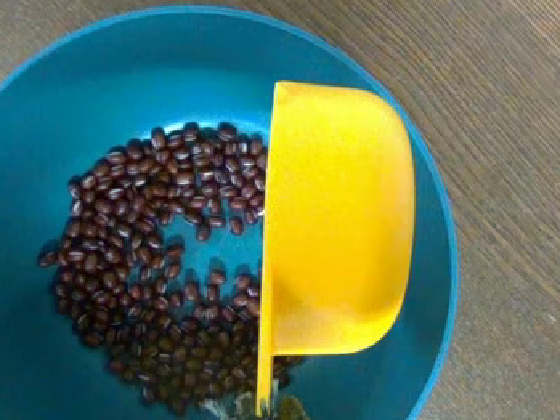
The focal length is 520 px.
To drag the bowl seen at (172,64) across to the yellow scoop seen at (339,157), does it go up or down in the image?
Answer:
down
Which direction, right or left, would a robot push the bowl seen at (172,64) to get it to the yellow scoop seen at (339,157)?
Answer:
right
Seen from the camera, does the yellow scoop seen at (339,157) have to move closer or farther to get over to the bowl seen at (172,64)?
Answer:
farther
